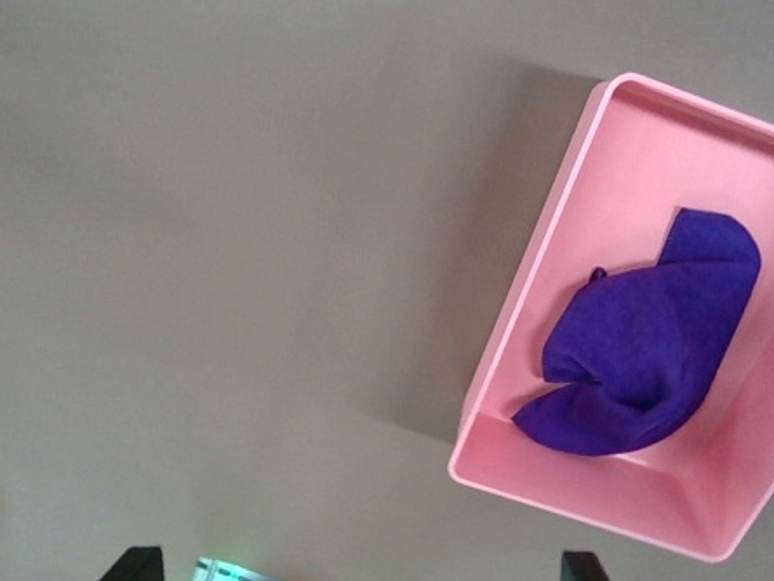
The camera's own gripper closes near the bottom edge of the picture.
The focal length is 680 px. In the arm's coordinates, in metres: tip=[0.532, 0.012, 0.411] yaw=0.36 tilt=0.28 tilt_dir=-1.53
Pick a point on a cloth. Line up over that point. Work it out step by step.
Cloth: pixel (640, 340)
Where the gripper would land: (440, 205)
Offset right in the image ≈ 0.163 m
Offset up in the image ≈ -0.099 m
Image right, in the arm's axes = (cos(yaw), sin(yaw)) = (cos(0.36), sin(0.36)) = (0.936, 0.352)
Image up, in the arm's axes = (-sin(yaw), cos(yaw)) = (-0.352, 0.936)
Move = offset right · image right + offset up · image up = 0.163 · (0.936, 0.352) + (-0.099) · (-0.352, 0.936) = (0.187, -0.035) m
Goal = tip + move = (0.532, 0.012) + (0.187, -0.035) = (0.719, -0.023) m
Length of the move = √(0.187² + (-0.035)²) = 0.190 m
Lined up before moving (within 0.02 m)? 0.190 ≥ 0.02, so no
